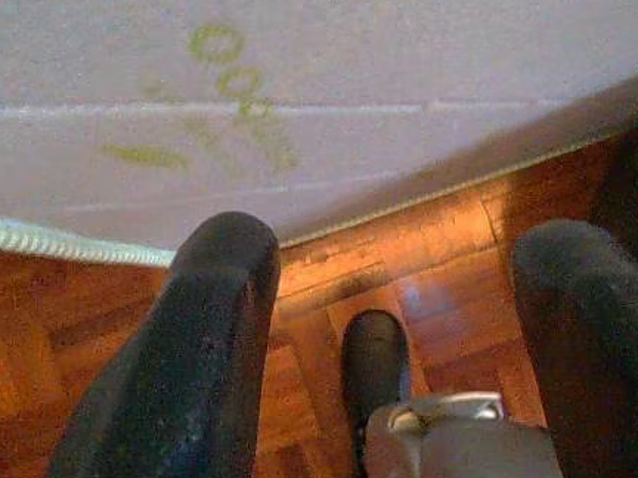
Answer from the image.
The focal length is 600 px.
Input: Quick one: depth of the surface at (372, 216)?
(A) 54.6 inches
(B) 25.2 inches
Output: B
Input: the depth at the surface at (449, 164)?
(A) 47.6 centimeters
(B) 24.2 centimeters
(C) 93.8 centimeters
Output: A
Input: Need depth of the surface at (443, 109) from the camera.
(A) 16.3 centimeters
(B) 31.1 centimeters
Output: B
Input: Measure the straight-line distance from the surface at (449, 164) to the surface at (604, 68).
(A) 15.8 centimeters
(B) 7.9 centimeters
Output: A
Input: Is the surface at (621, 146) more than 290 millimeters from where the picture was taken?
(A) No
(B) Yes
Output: B
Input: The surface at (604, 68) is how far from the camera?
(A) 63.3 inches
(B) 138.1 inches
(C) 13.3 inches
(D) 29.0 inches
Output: C
